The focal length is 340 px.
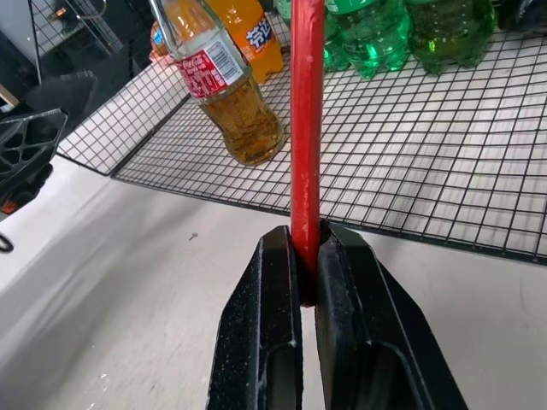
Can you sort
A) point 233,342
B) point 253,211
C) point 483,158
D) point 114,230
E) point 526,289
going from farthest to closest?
point 114,230
point 253,211
point 483,158
point 526,289
point 233,342

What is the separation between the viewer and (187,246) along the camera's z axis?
273 millimetres

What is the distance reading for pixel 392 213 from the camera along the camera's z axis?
201 millimetres

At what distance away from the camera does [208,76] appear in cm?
25.3

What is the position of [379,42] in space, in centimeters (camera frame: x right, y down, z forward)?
(9.0, -13.6, 27.8)

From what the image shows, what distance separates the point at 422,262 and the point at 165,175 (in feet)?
0.929

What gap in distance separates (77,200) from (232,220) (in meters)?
0.286

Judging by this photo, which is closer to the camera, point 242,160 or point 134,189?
point 242,160

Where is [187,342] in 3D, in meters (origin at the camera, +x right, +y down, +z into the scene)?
(-0.052, 0.087, 0.211)

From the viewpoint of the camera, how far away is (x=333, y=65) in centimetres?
33.4

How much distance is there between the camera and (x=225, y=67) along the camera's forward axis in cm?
25.2

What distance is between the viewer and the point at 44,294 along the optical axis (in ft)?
1.083

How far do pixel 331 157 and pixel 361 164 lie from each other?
29 millimetres

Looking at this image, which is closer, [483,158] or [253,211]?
[483,158]

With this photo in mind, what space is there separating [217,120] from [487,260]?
21.3 cm

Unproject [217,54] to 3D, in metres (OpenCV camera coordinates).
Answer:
(-0.039, -0.111, 0.247)

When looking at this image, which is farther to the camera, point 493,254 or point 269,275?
point 493,254

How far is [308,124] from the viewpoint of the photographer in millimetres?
81

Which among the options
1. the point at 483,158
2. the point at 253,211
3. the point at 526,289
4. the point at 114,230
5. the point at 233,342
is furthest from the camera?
the point at 114,230

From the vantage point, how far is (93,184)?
456mm

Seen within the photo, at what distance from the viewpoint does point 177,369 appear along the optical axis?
0.202m

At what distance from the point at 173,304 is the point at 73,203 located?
0.293 m

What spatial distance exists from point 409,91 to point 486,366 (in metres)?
0.207
